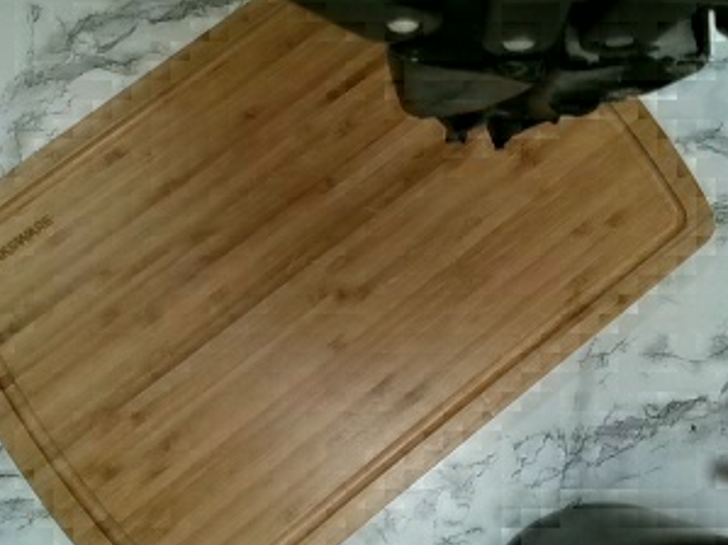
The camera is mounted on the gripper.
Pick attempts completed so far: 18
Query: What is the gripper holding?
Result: The gripper doesn't appear to be holding anything.
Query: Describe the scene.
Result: A wooden cutting board with a groove around its edge lies at an angle on a white marble-patterned surface. A black gripper reaches in from the top, and part of a dark, rounded object shows at the bottom right.
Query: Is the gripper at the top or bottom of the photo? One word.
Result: Top
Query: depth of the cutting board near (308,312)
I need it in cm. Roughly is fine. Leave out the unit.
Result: 44
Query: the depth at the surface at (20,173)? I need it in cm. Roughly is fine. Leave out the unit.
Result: 46
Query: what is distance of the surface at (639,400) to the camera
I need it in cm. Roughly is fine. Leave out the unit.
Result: 45
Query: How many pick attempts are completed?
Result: 18 pick attempts have been completed.
